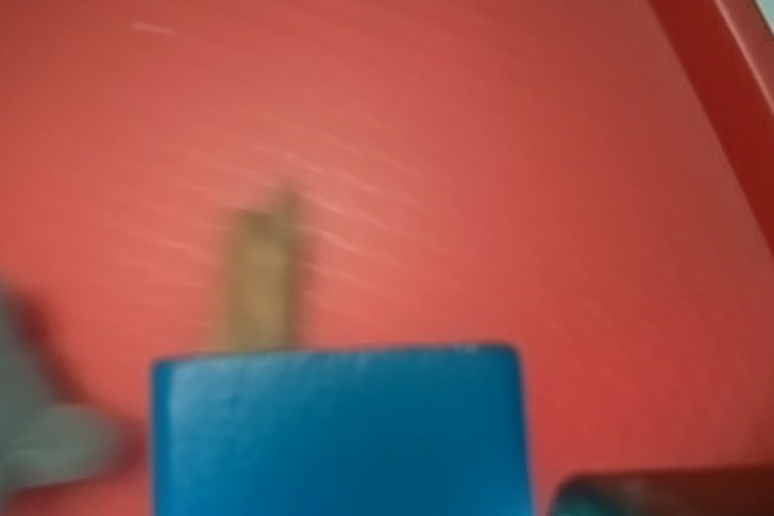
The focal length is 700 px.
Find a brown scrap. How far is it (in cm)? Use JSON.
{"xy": [263, 275], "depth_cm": 18.4}
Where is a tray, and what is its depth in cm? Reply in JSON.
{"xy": [546, 137], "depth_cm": 18.4}
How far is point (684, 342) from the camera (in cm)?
18.1
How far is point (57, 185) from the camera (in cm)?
18.7
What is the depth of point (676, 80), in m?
0.18
